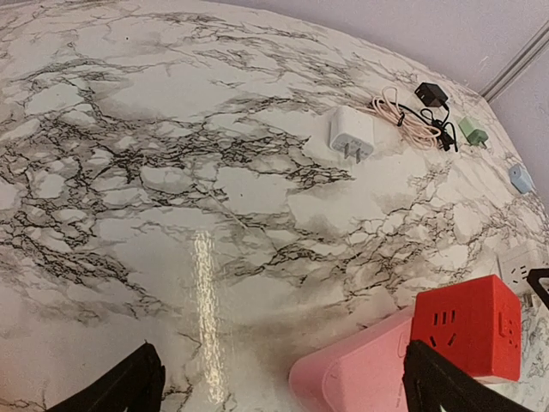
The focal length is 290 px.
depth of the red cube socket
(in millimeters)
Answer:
132 mm.
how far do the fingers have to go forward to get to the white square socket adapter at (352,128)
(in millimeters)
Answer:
204 mm.
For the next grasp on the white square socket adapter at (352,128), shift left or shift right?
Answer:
Right.
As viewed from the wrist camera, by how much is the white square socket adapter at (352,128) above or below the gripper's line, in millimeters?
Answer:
Up by 50 mm.
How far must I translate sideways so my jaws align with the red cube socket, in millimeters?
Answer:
Right by 105 mm.
